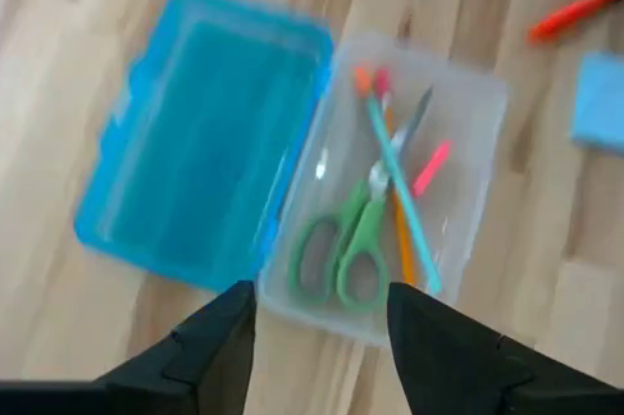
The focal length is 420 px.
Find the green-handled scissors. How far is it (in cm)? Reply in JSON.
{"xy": [353, 222], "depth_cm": 31.5}
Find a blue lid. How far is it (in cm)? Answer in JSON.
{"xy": [204, 137], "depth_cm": 33.2}
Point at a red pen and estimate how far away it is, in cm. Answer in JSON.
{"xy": [549, 28], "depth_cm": 35.4}
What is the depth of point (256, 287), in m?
0.314
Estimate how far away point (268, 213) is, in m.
0.323
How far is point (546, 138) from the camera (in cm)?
34.2
